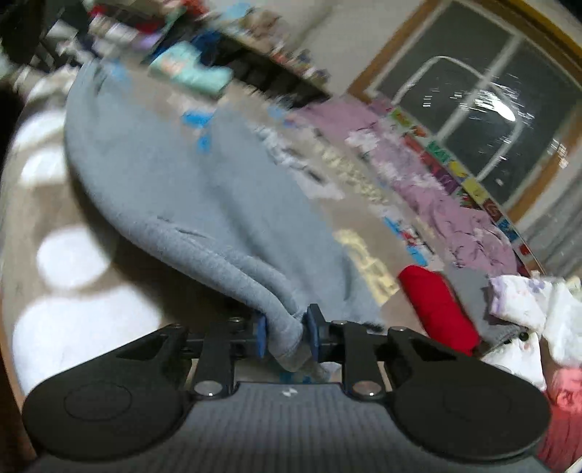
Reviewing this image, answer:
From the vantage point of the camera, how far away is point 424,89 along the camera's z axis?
1.511m

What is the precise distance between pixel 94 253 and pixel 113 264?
19mm

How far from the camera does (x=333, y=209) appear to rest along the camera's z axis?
1.735 ft

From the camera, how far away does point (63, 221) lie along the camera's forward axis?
0.164 metres

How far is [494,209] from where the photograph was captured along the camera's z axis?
53.11 inches

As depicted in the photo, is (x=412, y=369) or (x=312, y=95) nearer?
(x=412, y=369)

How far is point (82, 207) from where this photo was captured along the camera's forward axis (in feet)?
0.606

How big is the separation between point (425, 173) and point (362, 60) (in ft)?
3.453

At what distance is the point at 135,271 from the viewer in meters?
0.185

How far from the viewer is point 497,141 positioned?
129.2cm

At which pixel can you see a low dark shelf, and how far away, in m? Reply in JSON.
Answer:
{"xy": [262, 69], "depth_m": 2.025}

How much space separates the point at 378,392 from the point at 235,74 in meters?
2.412

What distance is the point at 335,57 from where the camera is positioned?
182.8cm

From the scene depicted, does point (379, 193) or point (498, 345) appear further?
point (379, 193)

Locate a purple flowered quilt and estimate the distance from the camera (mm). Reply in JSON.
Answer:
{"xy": [455, 211], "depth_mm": 1370}

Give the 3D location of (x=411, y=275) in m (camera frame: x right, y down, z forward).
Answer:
(0.226, 0.055, 0.458)

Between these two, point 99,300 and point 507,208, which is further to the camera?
point 507,208

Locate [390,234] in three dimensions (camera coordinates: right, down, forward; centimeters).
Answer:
(26.9, -3.0, 67.3)

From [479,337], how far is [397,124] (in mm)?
1646
